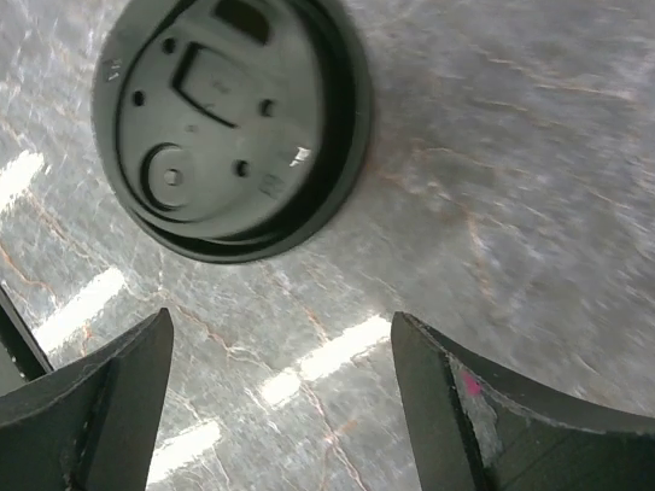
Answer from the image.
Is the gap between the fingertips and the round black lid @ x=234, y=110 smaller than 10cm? Yes.
